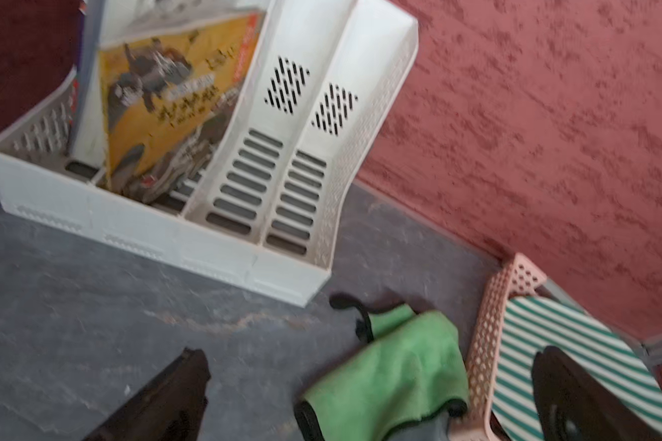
(1) Does the TCP fall short of the green cloth near x=402, y=381 after 20 inches along its heading?
Solution: Nope
(2) What lateral offset do the fingertips have to make up to be aligned with the green cloth near x=402, y=381?
Solution: Right: 1.5 inches
(3) In the wrist-mounted camera's frame, is an up or a down shift needed to point at the green cloth near x=402, y=381?
Solution: Down
